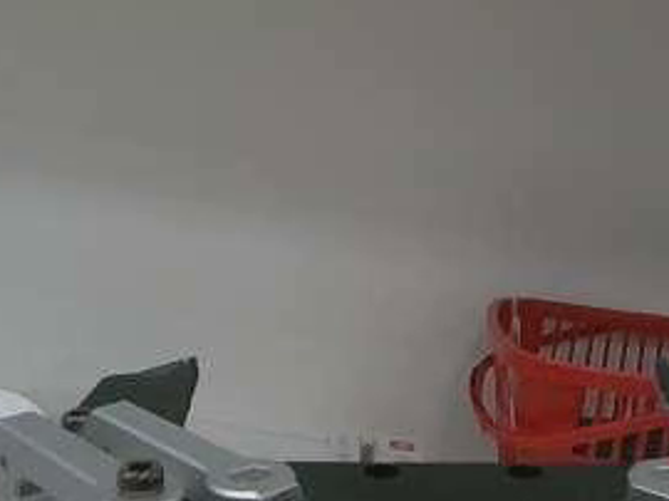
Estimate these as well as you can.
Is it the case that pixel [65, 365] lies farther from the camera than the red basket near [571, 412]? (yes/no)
Yes.
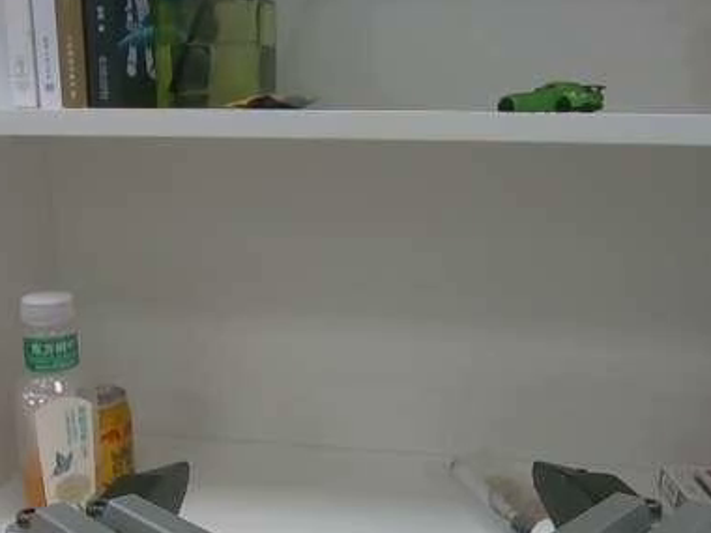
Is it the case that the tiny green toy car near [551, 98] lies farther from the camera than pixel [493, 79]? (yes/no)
No.
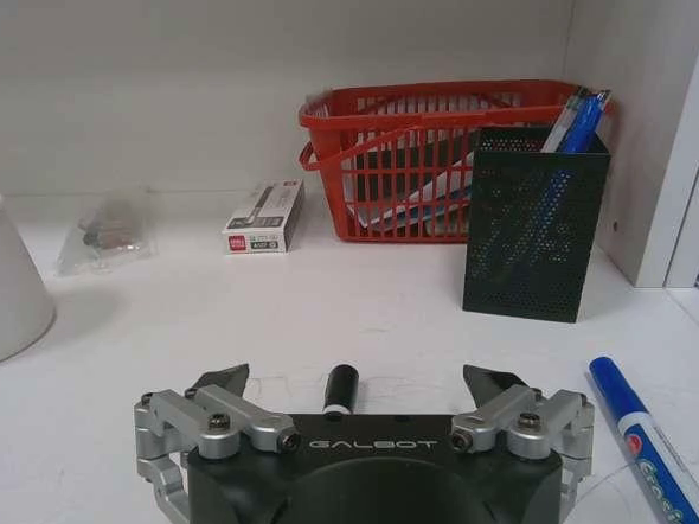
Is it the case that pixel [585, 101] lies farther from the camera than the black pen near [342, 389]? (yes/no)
Yes.
